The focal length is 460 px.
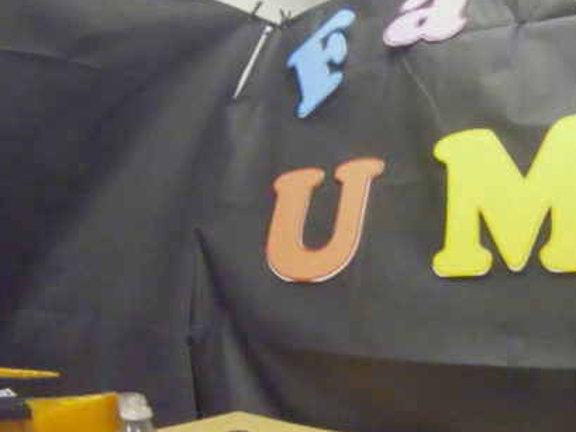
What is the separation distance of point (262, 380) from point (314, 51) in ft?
3.302

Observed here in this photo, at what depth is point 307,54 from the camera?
1.319 m

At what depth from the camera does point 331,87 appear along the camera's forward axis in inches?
45.50

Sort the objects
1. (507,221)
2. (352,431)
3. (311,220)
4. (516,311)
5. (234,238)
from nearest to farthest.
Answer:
1. (516,311)
2. (507,221)
3. (352,431)
4. (311,220)
5. (234,238)

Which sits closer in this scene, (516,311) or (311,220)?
(516,311)

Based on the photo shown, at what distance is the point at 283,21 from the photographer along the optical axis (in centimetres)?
155.9

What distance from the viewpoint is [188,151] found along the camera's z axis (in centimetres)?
133.0

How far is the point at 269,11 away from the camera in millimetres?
1624

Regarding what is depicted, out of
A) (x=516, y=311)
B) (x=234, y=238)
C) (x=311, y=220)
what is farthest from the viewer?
(x=234, y=238)

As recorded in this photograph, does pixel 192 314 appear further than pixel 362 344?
Yes

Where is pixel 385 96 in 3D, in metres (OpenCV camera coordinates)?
(0.199, -0.308, 0.999)

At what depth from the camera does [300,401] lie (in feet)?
2.957

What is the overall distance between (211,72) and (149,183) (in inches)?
18.27

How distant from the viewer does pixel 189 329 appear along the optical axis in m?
1.171

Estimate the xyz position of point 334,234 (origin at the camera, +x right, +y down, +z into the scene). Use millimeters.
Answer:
(97, 43, 941)

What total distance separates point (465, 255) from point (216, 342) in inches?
27.16

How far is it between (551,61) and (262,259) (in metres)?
0.785

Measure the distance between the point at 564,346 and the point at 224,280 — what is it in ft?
2.667

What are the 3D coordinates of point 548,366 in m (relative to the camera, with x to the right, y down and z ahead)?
(0.370, 0.257, 0.553)

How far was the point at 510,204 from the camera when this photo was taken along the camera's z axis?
0.686m

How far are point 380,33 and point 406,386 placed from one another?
973mm

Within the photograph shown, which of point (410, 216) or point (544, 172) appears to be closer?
point (544, 172)

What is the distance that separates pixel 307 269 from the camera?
96.0 centimetres
